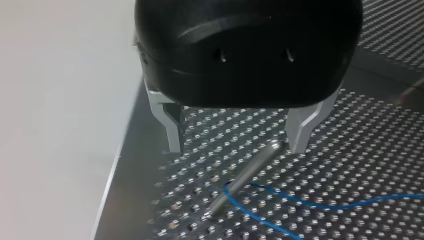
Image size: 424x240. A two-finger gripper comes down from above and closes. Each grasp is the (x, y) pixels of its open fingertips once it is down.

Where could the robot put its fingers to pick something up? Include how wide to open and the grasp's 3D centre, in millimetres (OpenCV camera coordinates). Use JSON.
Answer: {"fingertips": [[254, 144], [262, 181]], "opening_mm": 31, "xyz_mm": [33, 25, 235]}

